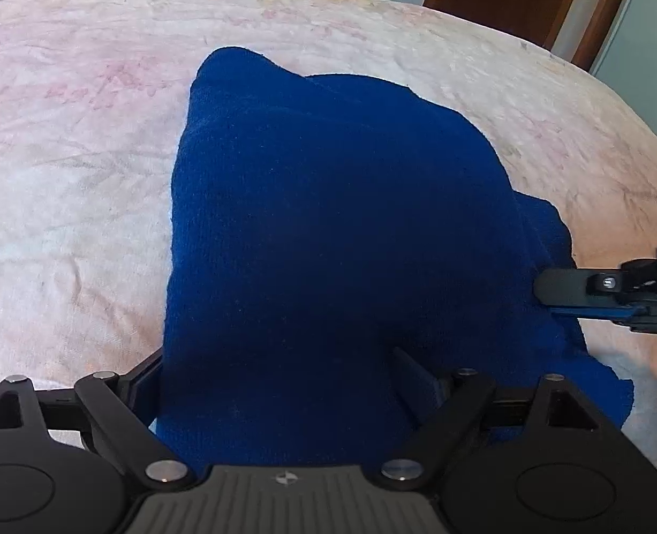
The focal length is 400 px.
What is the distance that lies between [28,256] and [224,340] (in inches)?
4.49

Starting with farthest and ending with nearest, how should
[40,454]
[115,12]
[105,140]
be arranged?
[115,12]
[105,140]
[40,454]

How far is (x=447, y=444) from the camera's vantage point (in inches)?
2.79

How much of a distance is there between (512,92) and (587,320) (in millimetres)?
314

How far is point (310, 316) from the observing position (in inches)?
5.72

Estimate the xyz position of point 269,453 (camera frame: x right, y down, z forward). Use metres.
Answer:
(-0.017, 0.058, 0.114)

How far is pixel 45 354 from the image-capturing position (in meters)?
0.133

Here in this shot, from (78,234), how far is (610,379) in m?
0.262

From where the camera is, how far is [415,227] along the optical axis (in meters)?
0.182

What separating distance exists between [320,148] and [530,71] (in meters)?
0.492

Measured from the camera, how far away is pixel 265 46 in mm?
332

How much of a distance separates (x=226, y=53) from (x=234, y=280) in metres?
0.181

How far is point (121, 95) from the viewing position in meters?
0.241

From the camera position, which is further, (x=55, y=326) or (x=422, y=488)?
(x=55, y=326)

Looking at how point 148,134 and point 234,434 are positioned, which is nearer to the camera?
point 234,434

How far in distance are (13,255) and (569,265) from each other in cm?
32.2

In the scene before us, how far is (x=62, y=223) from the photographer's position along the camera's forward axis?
6.69 inches

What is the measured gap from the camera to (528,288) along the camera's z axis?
18.2 cm

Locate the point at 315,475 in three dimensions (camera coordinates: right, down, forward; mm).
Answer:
(-1, 35, 61)

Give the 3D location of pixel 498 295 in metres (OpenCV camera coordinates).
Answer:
(0.079, 0.013, 0.175)

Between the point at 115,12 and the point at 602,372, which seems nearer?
the point at 602,372

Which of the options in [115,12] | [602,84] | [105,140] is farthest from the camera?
[602,84]

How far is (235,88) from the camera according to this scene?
22.5cm
